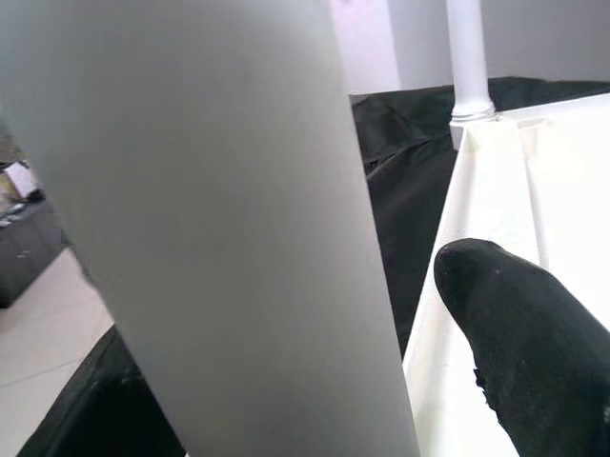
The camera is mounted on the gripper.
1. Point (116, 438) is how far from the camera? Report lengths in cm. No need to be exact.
Approximately 6cm.
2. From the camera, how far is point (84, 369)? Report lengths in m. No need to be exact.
It's roughly 0.06m from the lens.
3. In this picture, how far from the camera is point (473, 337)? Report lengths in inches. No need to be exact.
The camera is 3in from point (473, 337).
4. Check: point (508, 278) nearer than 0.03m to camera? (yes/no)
No
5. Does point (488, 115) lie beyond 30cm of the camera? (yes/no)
Yes
